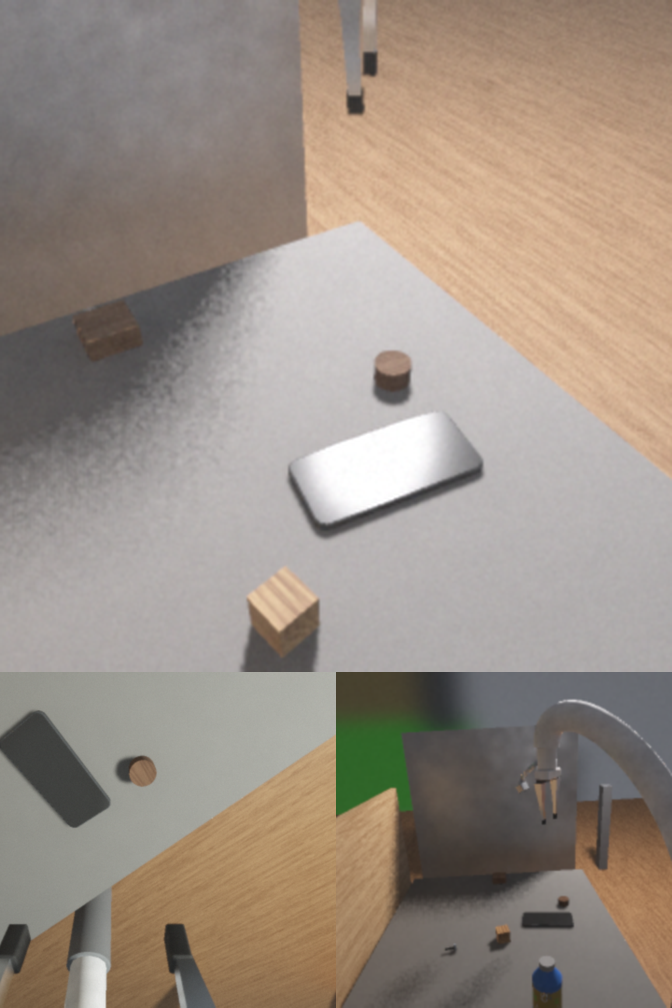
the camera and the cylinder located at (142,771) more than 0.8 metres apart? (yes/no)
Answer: no
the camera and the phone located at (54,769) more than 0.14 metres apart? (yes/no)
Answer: yes
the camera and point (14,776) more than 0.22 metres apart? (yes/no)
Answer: yes
